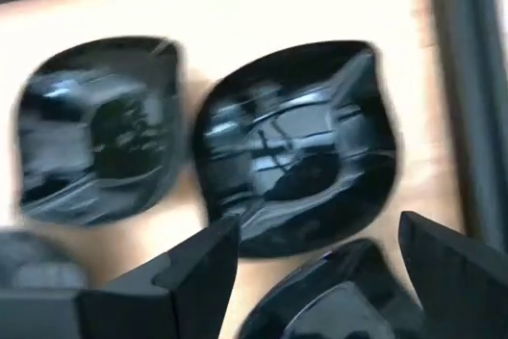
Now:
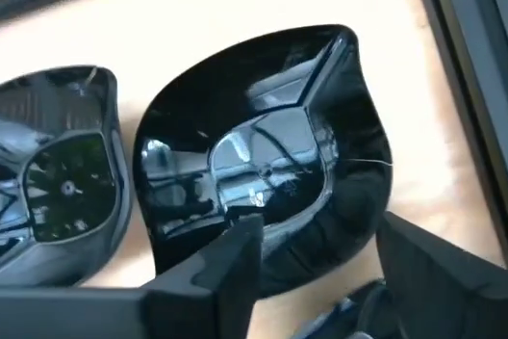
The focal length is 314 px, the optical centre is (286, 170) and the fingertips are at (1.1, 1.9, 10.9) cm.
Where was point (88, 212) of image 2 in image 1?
[139, 160]
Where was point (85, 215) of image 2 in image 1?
[136, 162]
